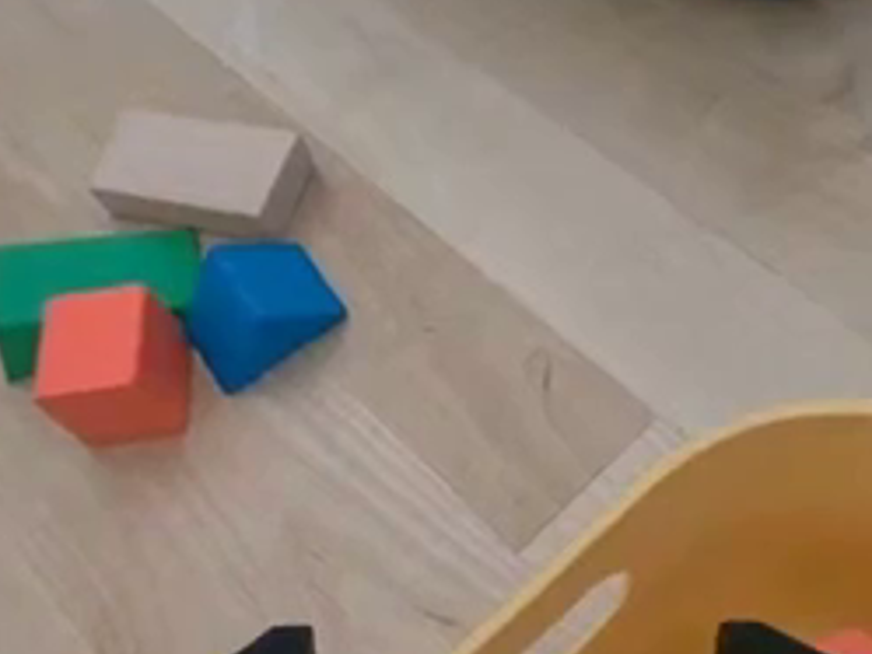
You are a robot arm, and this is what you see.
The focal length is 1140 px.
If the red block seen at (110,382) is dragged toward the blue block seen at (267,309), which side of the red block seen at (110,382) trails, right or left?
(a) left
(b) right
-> (a) left
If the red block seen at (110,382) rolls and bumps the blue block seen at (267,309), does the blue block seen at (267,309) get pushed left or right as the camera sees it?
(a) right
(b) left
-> (a) right
